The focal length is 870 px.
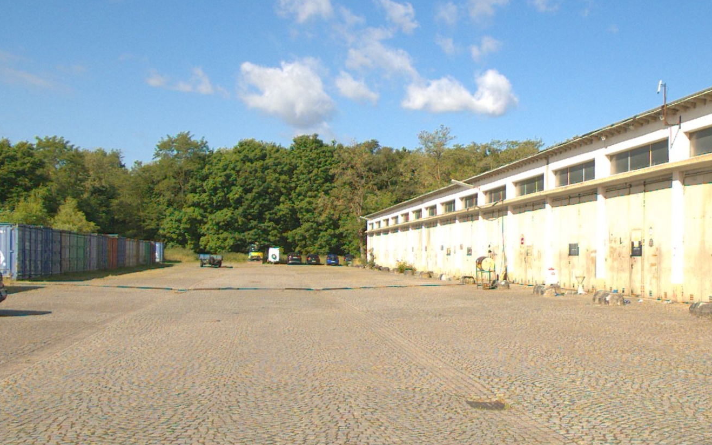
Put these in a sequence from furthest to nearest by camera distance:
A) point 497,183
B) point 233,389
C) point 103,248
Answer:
1. point 103,248
2. point 497,183
3. point 233,389

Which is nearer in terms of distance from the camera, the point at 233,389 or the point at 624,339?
the point at 233,389

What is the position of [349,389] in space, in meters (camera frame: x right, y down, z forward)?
(-0.08, 1.82, 9.98)

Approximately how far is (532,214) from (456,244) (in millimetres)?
15344

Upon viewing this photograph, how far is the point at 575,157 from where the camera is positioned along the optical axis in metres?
33.9

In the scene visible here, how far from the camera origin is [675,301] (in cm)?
2485

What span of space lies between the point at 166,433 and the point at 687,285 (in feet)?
68.1

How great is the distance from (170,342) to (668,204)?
1691 cm

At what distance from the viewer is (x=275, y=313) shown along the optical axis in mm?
22544

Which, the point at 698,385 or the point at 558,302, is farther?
the point at 558,302

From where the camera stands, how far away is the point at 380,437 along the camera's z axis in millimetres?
7220

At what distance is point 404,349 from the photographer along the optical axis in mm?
14600

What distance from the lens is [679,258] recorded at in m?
25.1

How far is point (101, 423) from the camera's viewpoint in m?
7.95

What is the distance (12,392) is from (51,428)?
3.06m

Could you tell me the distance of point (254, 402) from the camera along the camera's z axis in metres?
9.07

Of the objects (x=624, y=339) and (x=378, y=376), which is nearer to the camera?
(x=378, y=376)

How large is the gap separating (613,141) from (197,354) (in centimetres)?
2073

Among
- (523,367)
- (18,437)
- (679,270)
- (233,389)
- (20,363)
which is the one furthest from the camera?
(679,270)

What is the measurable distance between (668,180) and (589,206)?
6500 mm

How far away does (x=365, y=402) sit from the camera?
9094 mm

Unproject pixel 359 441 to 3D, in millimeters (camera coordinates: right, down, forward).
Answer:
(29, 1707, 7092)

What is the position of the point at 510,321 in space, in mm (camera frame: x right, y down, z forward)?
(3462, 2108, 19302)
